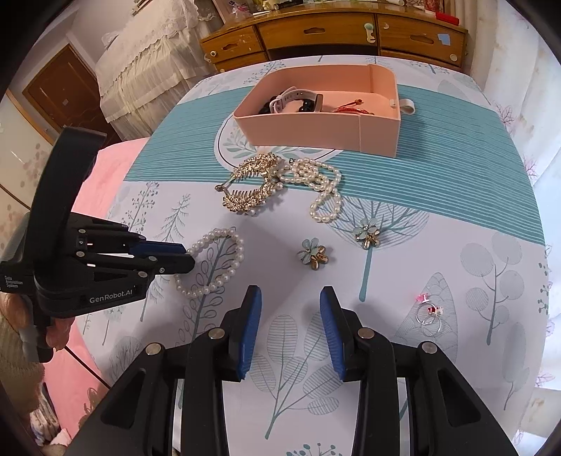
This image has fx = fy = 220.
### distance camera the point at <402, 128>
Roughly is fine.
In this image, the depth of the point at <402, 128> is roughly 20 cm.

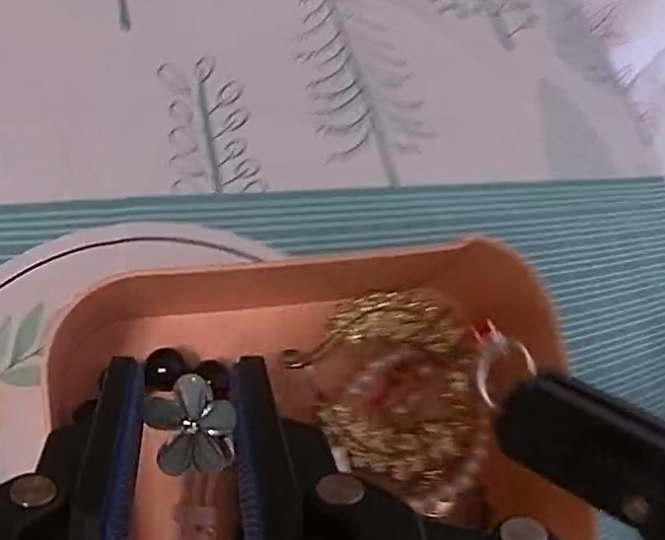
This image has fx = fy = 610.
### distance camera the point at <614, 391>
Roughly is fine.
In this image, the depth of the point at <614, 391> is roughly 28 cm.

